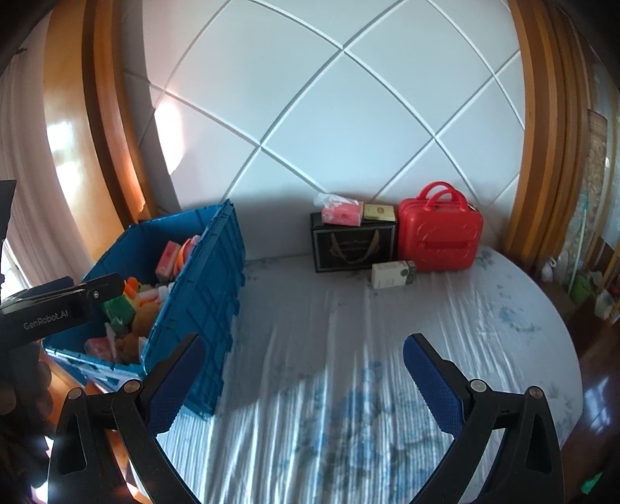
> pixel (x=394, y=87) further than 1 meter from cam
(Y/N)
N
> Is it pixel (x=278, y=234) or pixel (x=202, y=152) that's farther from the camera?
pixel (x=278, y=234)
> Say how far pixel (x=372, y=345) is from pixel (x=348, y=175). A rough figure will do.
about 0.54 meters
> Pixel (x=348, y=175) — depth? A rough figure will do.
about 0.76 meters
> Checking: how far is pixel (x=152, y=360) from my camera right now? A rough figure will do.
about 0.26 meters
